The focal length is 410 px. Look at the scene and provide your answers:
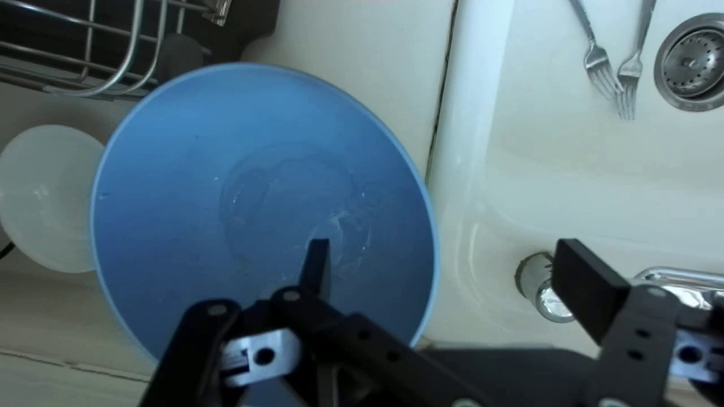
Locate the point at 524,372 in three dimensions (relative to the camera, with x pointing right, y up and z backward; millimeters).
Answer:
(34, -35, -88)

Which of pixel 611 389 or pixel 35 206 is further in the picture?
pixel 35 206

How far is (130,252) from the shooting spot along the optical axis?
228mm

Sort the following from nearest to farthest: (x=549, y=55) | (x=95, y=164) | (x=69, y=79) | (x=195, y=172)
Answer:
(x=195, y=172) < (x=69, y=79) < (x=95, y=164) < (x=549, y=55)

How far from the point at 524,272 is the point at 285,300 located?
29.7 centimetres

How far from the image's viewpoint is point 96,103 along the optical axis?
39.2 centimetres

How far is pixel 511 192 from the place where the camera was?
0.534 meters

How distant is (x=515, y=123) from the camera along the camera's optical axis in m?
0.521

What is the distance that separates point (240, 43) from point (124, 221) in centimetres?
19.7

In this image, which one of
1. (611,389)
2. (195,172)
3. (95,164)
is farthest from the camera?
(95,164)

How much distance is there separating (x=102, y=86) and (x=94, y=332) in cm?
22.1

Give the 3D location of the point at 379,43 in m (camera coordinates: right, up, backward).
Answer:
(0.013, 0.141, -0.357)

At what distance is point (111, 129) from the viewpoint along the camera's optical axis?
39.5 cm

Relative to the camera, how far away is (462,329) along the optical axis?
38.1 centimetres

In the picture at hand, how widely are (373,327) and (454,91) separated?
0.946ft

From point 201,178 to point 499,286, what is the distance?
0.872 feet

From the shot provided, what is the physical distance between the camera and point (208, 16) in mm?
339

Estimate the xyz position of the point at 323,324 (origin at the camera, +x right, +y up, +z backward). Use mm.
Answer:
(-10, -28, -98)

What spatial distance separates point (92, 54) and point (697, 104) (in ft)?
2.154

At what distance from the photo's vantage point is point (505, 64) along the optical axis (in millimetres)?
511

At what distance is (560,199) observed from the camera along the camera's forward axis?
0.533 meters

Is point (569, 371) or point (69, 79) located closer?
point (569, 371)

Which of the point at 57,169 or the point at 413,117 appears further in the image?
the point at 57,169
